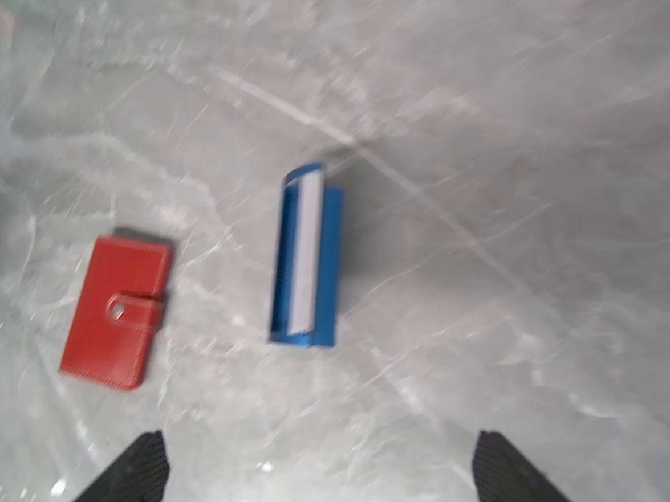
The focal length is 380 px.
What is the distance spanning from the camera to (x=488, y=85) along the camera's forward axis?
0.266 metres

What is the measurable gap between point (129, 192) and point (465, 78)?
296 mm

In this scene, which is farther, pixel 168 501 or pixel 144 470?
pixel 168 501

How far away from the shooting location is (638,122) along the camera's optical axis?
236mm

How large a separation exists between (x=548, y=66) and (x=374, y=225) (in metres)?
0.151

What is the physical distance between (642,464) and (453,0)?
298 millimetres

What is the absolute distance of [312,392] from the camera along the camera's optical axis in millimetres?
256

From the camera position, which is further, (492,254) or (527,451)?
(492,254)

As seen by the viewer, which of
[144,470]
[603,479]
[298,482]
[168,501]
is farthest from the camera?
[168,501]

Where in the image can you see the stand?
(327, 269)

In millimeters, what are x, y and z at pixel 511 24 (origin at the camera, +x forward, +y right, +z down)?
(271, 124, -151)

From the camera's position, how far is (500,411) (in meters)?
0.225

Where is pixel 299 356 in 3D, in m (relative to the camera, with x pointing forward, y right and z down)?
(0.264, -0.024, 0.067)

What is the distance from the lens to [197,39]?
14.06 inches

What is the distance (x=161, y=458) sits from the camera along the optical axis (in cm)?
8.8

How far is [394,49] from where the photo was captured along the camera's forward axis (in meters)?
0.293

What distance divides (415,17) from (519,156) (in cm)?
13.3

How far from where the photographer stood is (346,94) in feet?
0.972
